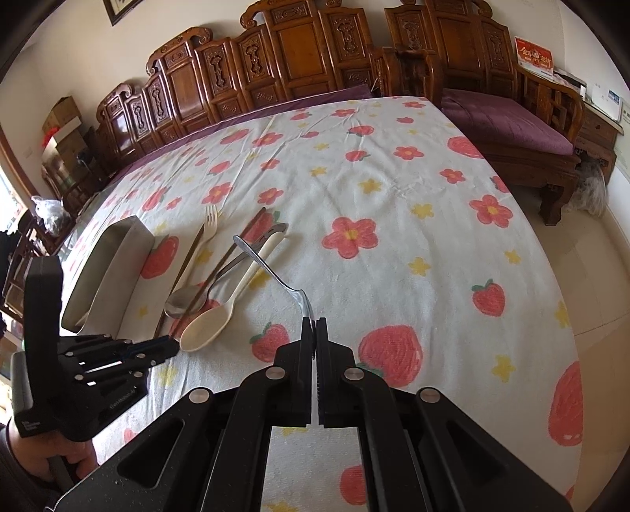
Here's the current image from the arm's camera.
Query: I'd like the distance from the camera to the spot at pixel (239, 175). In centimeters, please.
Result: 37.7cm.
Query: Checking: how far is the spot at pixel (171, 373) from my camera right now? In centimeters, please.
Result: 19.2cm.
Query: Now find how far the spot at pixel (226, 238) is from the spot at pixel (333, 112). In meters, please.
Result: 0.395m.
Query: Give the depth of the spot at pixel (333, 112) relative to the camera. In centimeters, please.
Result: 47.1cm.
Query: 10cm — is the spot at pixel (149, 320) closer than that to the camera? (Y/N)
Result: N.
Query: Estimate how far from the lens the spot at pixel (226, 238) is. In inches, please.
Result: 11.2in.
